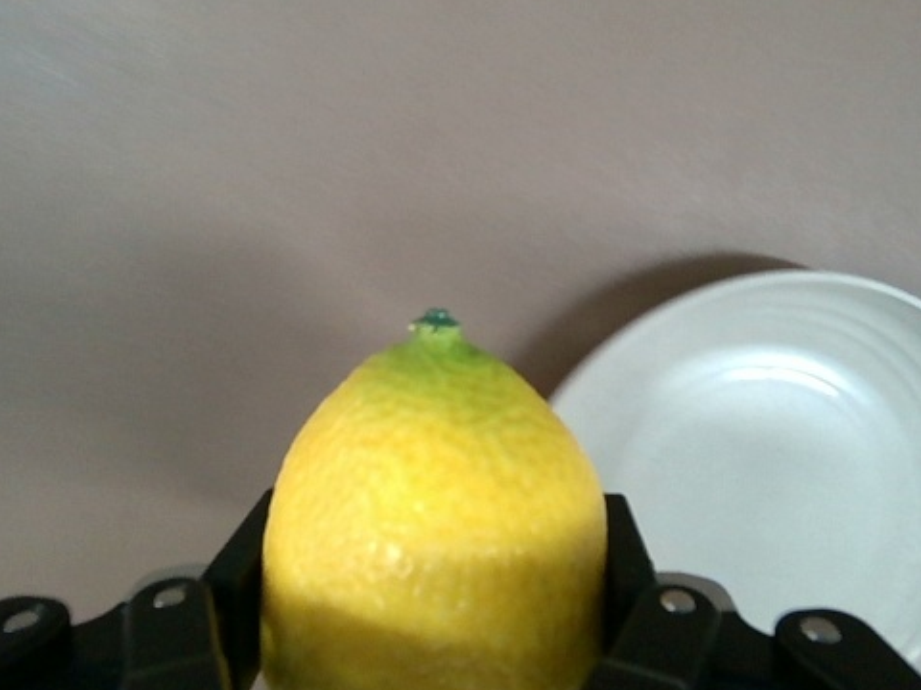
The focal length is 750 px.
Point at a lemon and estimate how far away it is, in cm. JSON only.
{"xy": [436, 528], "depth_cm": 10.6}
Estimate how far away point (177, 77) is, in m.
0.22
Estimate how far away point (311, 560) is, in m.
0.11
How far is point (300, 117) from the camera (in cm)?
22.6
